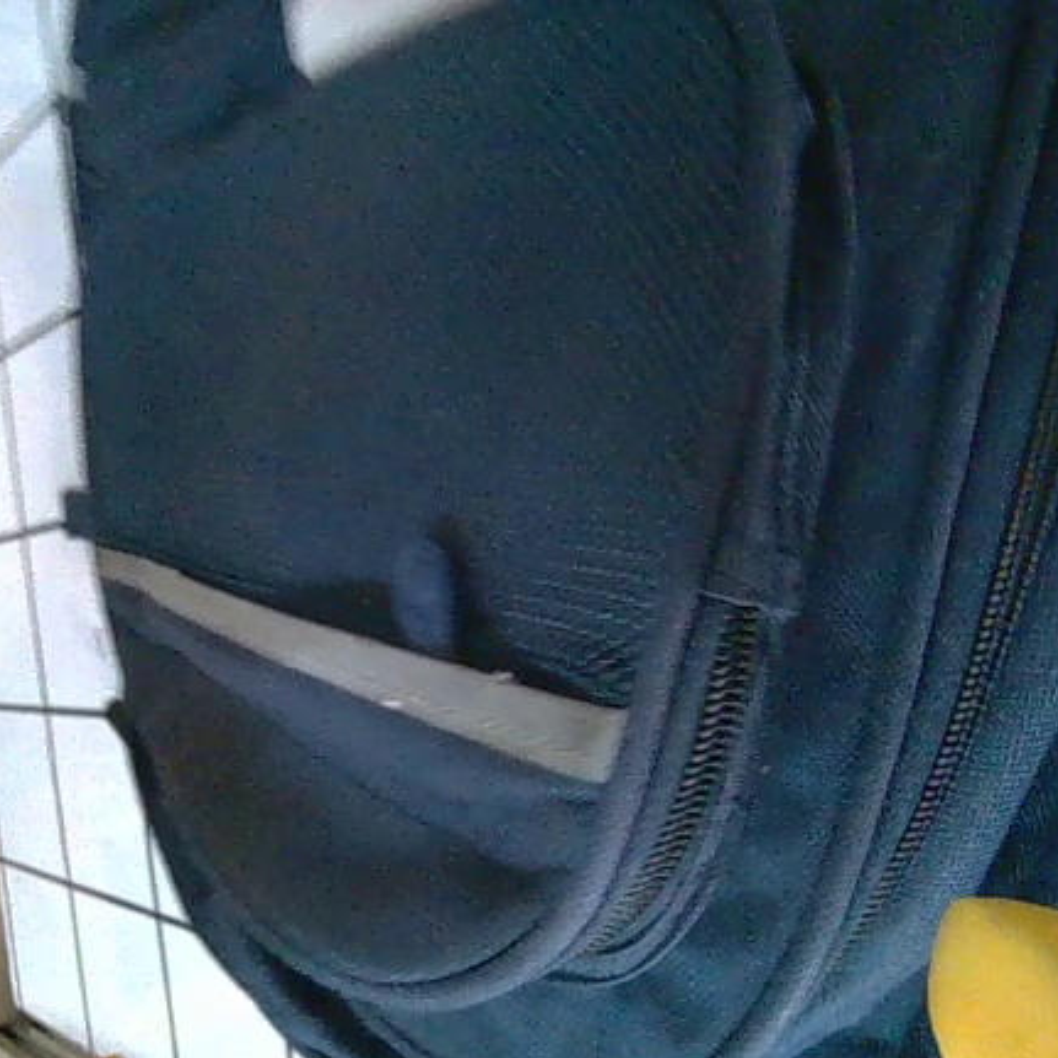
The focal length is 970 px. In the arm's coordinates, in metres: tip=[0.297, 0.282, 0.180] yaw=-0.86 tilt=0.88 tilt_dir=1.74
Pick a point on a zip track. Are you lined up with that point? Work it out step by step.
Zip track: pixel (718, 713)
Where the gripper would land, going straight down: (672, 861)
Error right in the image ≈ 0.004 m
Error up in the image ≈ 0.019 m
Image right, in the arm's axes = (cos(yaw), sin(yaw)) = (cos(-0.86), sin(-0.86)) = (0.652, -0.758)
Image up, in the arm's axes = (-sin(yaw), cos(yaw)) = (0.758, 0.652)
Move = error right × image right + error up × image up = 0.004 × (0.652, -0.758) + 0.019 × (0.758, 0.652) = (0.017, 0.009) m
Goal = tip + move = (0.297, 0.282) + (0.017, 0.009) = (0.314, 0.291) m
Distance to move = √(0.017² + 0.009²) = 0.019 m
Lined up (within 0.02 m)? 0.019 < 0.02, so yes
